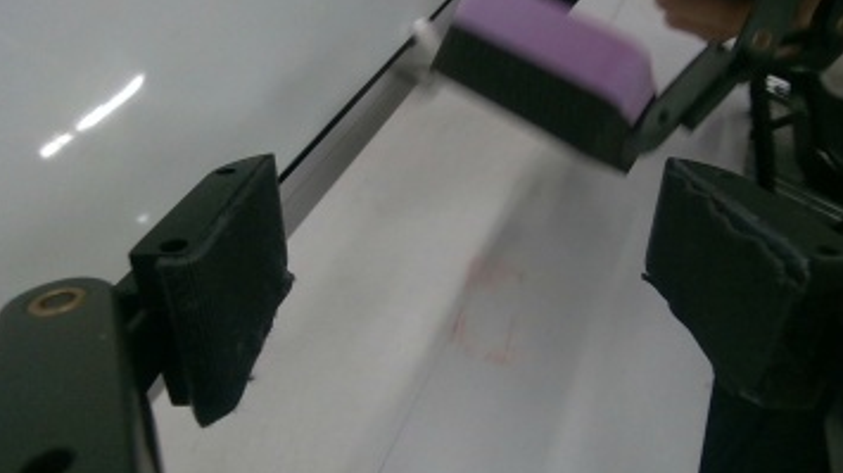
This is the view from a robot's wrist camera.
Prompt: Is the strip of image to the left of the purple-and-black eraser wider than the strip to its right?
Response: yes

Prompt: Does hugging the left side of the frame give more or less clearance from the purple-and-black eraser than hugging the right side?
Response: more

